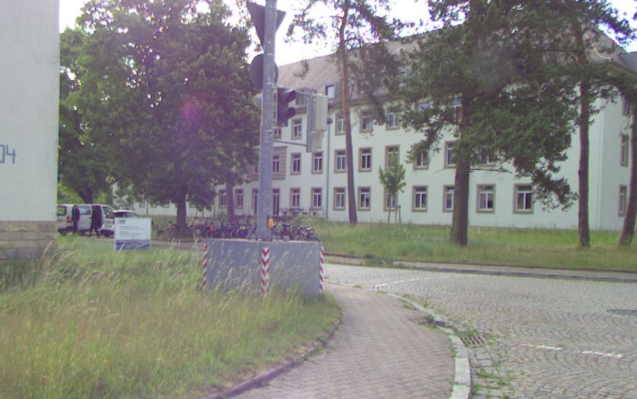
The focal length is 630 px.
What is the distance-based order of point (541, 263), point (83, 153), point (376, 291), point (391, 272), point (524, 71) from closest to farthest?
point (376, 291) < point (391, 272) < point (541, 263) < point (524, 71) < point (83, 153)

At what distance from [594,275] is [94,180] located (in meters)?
39.6

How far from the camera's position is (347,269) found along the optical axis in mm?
18234

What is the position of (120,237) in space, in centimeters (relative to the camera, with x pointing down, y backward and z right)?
(108, -1838, -596)

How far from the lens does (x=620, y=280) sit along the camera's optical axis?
59.0 ft

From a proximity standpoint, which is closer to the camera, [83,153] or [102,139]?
[102,139]

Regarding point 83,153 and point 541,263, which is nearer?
point 541,263

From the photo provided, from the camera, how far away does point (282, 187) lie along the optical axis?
67287 mm

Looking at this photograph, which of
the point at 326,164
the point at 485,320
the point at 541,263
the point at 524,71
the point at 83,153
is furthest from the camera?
the point at 326,164

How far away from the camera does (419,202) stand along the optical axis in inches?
2271

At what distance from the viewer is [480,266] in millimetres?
20184

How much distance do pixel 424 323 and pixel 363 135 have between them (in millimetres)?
51482

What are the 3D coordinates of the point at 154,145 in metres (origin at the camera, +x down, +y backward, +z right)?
(-2.41, -28.34, -7.53)

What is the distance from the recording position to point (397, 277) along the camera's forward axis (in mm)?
16418

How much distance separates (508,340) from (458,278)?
25.0ft

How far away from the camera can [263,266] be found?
9.25 m

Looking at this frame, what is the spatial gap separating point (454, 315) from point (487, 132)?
11707mm

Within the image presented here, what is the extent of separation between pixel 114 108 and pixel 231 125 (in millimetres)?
5485

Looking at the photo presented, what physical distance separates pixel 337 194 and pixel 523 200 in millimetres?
17218

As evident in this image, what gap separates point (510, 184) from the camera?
51136mm

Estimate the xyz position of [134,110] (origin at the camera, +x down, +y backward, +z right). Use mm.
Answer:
(-4090, -29339, -8763)

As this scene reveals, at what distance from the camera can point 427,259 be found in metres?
21.9

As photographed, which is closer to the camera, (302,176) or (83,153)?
(83,153)
